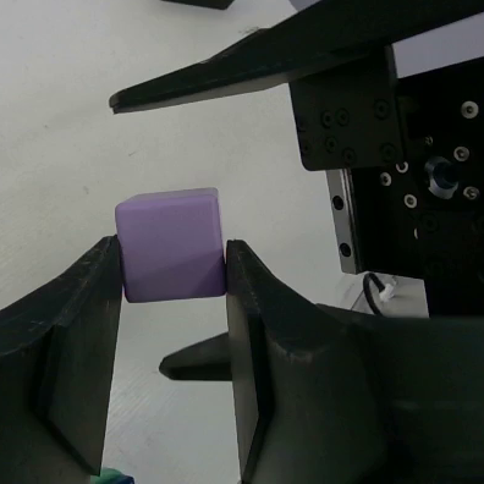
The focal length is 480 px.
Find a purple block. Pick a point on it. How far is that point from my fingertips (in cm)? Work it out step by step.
Where the fingertips would meet: pixel (169, 273), depth ≈ 14.8 cm
Purple block: pixel (168, 230), depth ≈ 13.9 cm
Forward = object depth - fingertip depth = 13.9 - 14.8 = -0.9 cm
Right of the fingertips ≈ 0.0 cm
Down from the fingertips ≈ -1.4 cm
Total distance = √(forward² + right² + down²) = √((-0.9)² + 0.0² + (-1.4)²) = 1.7 cm
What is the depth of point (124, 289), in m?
0.145
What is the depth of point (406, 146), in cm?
16.0
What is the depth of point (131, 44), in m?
0.508
